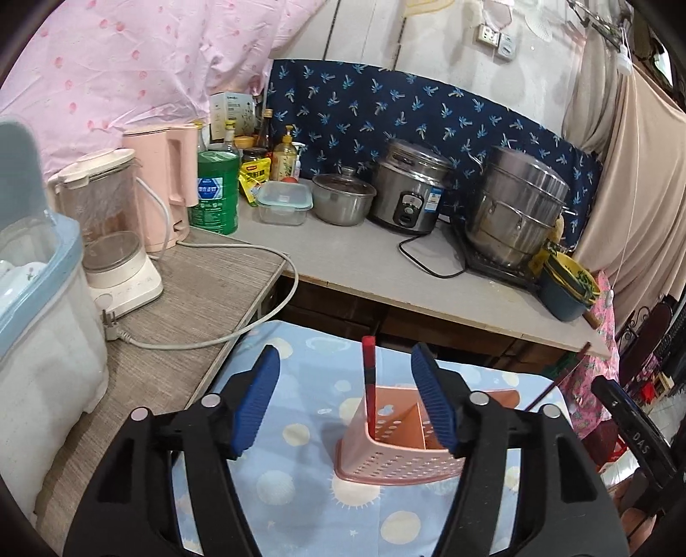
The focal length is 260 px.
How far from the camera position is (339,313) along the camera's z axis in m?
0.705

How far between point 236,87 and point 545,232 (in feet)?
3.646

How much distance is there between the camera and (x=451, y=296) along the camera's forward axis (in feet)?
1.886

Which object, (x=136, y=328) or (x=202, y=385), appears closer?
(x=202, y=385)

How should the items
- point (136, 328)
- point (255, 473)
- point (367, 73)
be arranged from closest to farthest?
1. point (255, 473)
2. point (136, 328)
3. point (367, 73)

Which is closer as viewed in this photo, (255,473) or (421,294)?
(255,473)

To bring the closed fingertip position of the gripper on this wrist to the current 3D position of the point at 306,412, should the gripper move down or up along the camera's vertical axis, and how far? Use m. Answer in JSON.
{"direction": "down", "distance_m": 0.150}

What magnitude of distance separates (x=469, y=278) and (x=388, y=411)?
0.529m

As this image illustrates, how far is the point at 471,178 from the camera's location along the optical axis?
91.3 centimetres

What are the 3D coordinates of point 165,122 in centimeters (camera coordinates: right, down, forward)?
(-44.2, -38.4, 45.5)

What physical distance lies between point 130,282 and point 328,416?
0.366 m

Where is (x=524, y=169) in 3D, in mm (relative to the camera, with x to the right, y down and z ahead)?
(467, -283, 524)

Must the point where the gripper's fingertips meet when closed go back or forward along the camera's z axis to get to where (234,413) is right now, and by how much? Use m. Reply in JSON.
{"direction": "back", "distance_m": 0.060}

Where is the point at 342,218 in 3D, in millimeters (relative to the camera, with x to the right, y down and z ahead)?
(-5, -168, 730)

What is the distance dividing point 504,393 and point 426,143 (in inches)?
34.89

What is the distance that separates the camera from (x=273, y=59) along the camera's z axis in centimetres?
74.3

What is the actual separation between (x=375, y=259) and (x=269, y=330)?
313 mm

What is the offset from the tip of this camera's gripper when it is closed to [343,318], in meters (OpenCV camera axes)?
(-0.002, 0.074, 0.582)

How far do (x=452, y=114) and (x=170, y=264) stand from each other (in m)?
0.977

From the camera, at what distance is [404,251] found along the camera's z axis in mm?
704

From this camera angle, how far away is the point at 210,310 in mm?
357

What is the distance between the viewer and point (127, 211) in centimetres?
32.0

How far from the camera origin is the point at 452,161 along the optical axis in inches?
34.56

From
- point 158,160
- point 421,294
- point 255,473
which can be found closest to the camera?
point 255,473

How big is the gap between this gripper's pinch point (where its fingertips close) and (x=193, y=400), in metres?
0.229

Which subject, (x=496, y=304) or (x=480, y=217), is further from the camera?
(x=480, y=217)

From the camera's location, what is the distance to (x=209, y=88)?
23.34 inches
